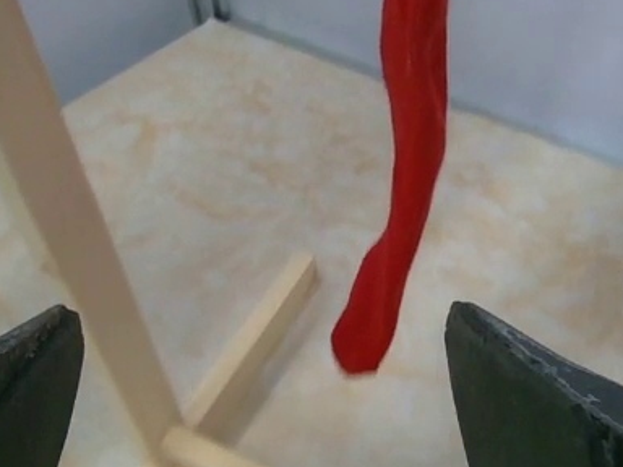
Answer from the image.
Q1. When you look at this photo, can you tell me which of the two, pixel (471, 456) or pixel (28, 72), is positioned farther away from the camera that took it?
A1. Of pixel (471, 456) and pixel (28, 72), the more distant from the viewpoint is pixel (28, 72).

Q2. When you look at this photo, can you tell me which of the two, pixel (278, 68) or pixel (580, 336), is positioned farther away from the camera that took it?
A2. Of pixel (278, 68) and pixel (580, 336), the more distant from the viewpoint is pixel (278, 68).

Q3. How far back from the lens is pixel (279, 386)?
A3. The z-distance from the camera to pixel (279, 386) is 36.7 cm.

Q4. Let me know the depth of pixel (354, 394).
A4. In camera coordinates, pixel (354, 394) has a depth of 36.0 cm.

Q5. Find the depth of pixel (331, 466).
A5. As far as I can tell, pixel (331, 466) is 33.3 cm from the camera.

